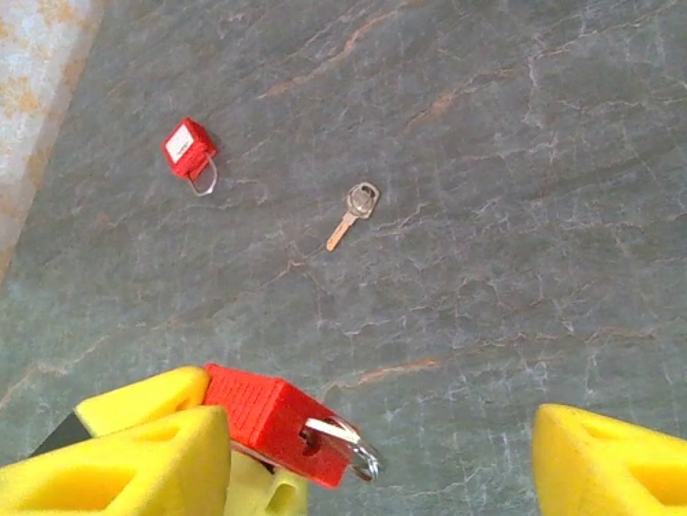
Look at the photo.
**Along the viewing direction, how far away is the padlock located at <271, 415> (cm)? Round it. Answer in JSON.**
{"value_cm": 15}

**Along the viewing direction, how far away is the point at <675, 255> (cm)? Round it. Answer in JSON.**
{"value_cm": 24}

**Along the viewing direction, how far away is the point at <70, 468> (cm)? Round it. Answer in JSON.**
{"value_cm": 7}

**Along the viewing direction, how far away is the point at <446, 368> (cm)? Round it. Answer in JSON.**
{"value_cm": 29}

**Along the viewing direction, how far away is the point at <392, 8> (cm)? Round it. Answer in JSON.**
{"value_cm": 40}

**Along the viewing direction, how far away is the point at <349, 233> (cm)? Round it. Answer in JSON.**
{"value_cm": 36}

